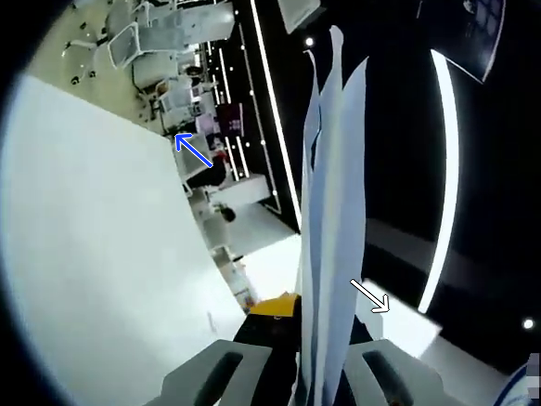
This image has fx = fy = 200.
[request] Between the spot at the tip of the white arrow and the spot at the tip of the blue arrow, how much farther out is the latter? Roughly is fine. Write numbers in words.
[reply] one hundred nine centimetres
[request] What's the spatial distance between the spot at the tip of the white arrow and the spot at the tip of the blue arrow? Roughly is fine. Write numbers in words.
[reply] four hundred eighty-two centimetres
